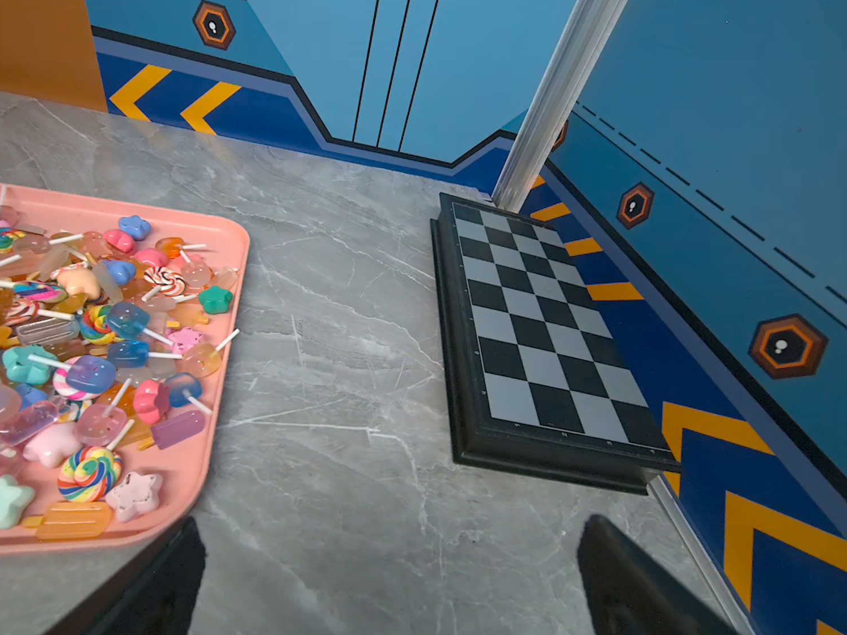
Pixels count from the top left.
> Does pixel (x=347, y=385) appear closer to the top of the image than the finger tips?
Yes.
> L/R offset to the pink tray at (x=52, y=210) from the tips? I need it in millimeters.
About 293 millimeters left.
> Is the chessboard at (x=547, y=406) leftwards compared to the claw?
no
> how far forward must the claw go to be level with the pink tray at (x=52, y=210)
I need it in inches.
Close to 10.5 inches.
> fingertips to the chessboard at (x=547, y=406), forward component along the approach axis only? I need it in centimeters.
About 15.9 centimeters along the axis.
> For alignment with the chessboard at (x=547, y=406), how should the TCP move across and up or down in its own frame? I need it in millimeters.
It's 112 millimeters right and 88 millimeters down in the gripper's frame.
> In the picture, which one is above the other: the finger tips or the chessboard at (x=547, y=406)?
In the picture, the chessboard at (x=547, y=406) is above the finger tips.
